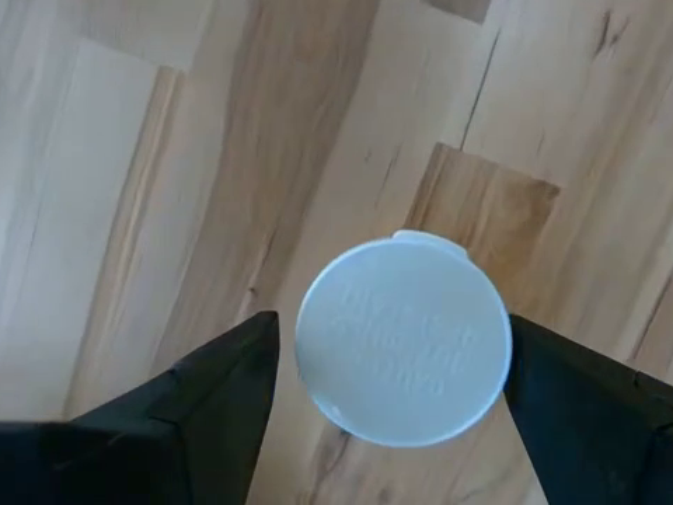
What width must the gripper clear to close on the white-capped bottle?
1: 3.4in
2: 1.7in
3: 0.4in
4: 0.8in
2
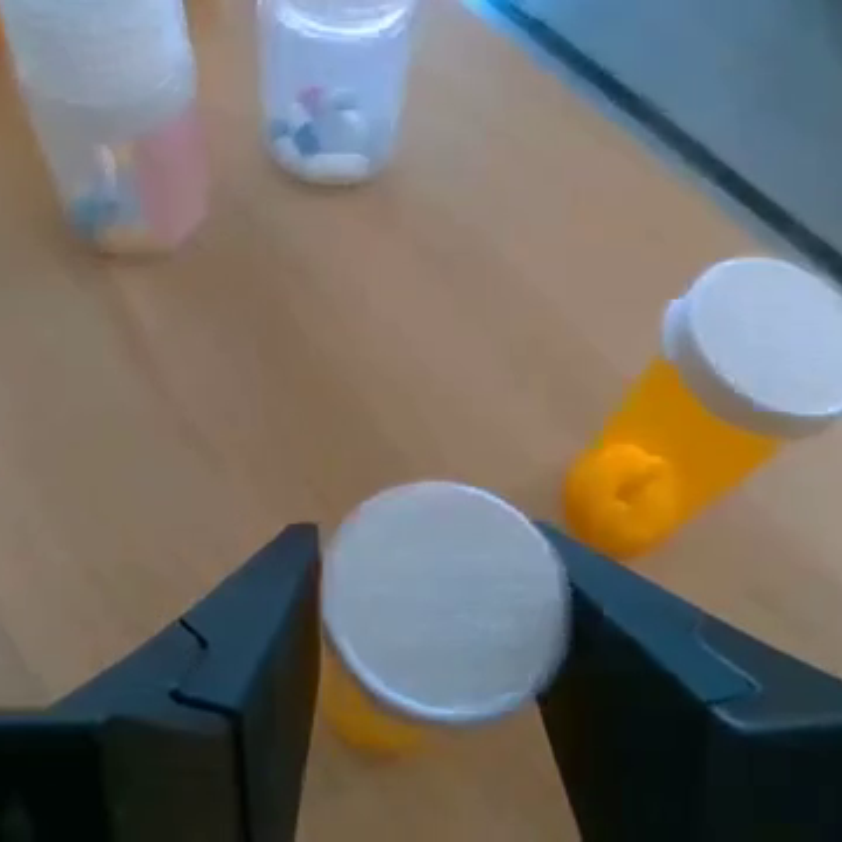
What width must the gripper clear to close on the gripped-zone orange bottle?
1: 0.3in
2: 1.0in
3: 0.2in
4: 0.6in
2
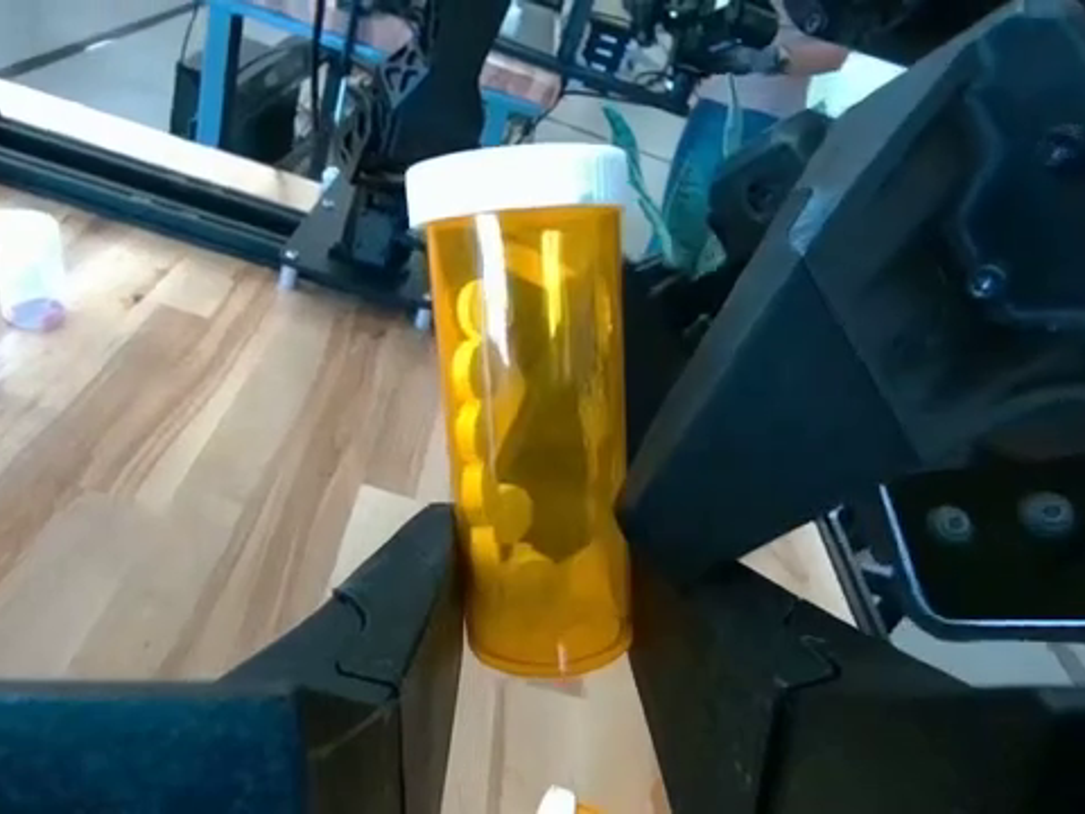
What width must the gripper clear to close on the orange vial? Use inches.
0.9in
